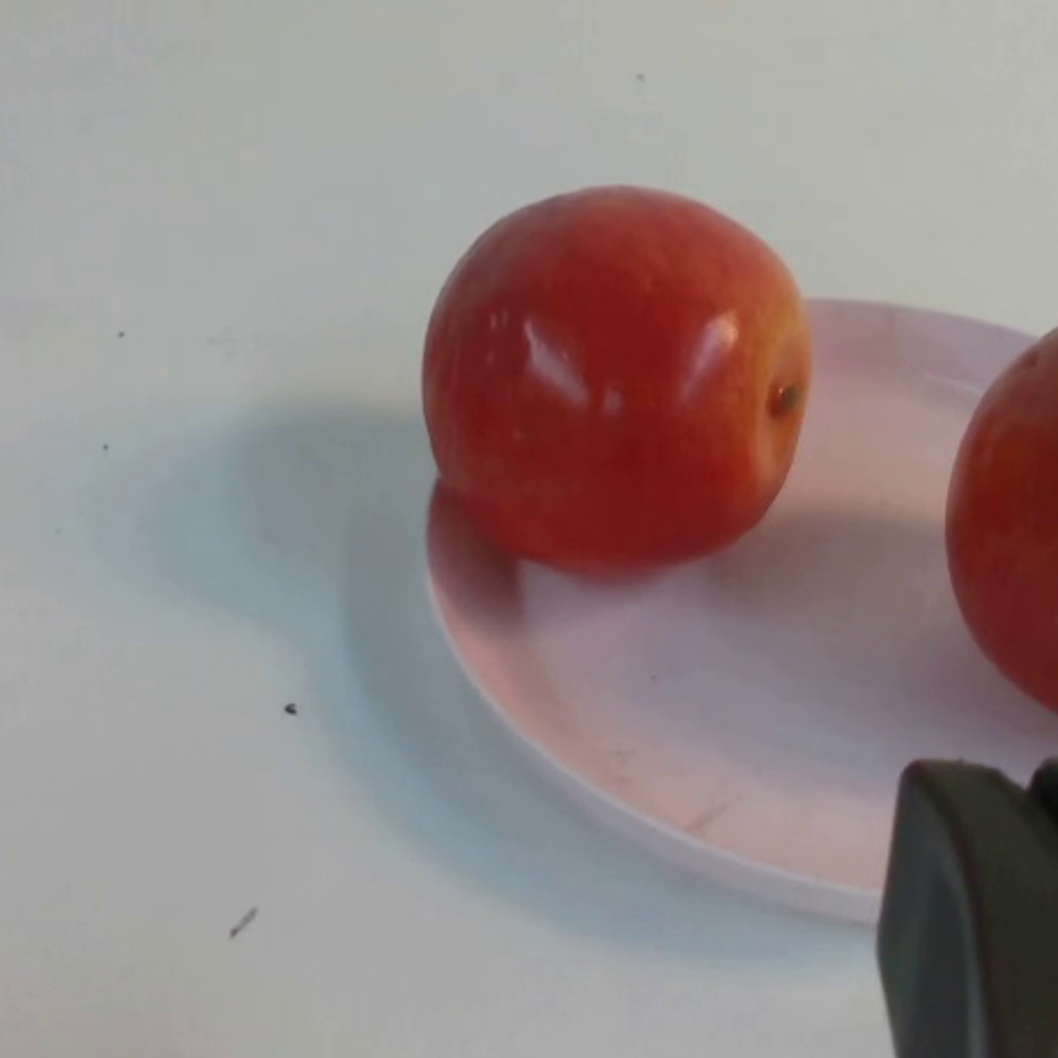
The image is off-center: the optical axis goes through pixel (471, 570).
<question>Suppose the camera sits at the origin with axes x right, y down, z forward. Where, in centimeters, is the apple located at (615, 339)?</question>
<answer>2.6, -4.2, 24.9</answer>
